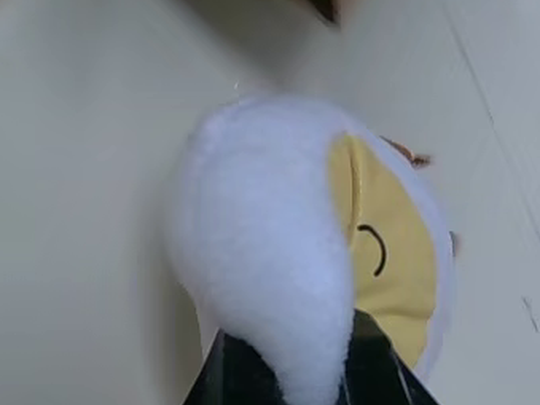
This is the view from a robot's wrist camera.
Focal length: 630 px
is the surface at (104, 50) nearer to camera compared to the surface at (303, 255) no
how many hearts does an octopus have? three
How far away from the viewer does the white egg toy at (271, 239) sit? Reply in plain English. It's 3.1 inches away.
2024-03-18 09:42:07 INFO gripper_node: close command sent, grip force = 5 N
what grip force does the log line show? 5 N
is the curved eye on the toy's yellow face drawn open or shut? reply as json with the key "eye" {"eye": "shut"}
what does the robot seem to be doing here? it seems to be picking up or moving a soft plush toy with its gripper.
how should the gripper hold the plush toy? gently, without squeezing too hard
